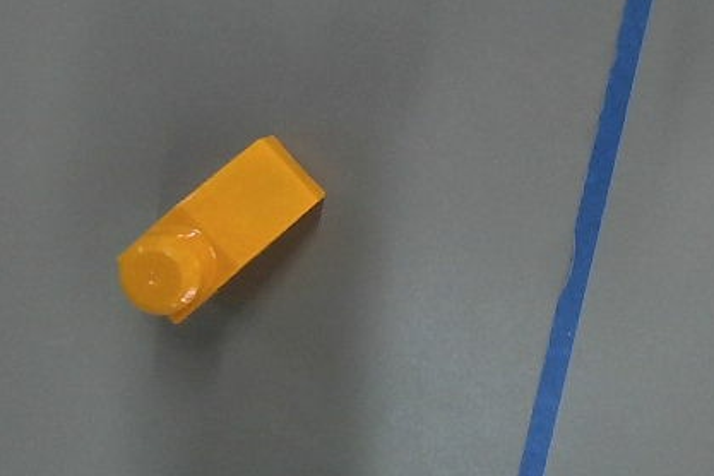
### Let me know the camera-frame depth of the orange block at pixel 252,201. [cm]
28.1 cm

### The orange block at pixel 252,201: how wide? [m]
0.031 m

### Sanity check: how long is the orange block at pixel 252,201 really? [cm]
7.3 cm

